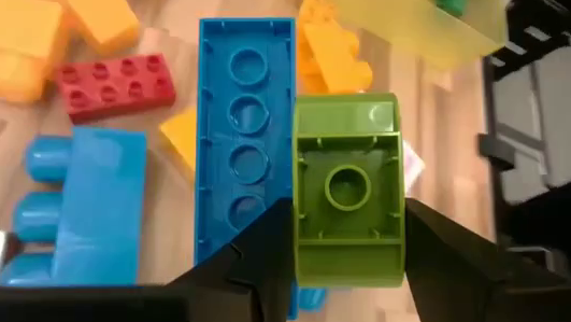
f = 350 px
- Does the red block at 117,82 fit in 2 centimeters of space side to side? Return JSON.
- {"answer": false}
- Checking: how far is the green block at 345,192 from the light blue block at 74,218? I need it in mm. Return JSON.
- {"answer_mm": 156}
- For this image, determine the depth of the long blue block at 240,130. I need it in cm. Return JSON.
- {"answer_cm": 12.9}
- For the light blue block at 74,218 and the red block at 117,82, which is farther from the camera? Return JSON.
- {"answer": "red block"}
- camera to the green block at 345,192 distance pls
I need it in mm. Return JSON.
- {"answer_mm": 106}
